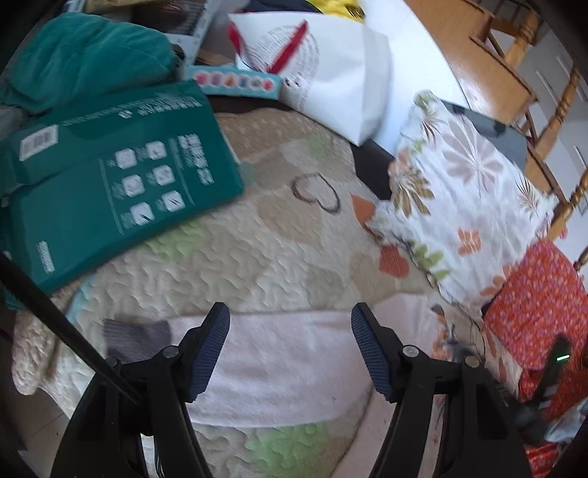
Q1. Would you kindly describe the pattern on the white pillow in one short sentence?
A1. It has a print of flowers and leaves.

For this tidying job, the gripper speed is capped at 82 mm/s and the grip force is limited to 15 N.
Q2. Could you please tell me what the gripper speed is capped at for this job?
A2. 82 mm/s

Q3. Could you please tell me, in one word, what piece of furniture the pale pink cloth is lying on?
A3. Bed

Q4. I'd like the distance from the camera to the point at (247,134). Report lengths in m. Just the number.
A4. 0.368

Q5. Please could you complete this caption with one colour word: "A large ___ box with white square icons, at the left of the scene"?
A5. Green

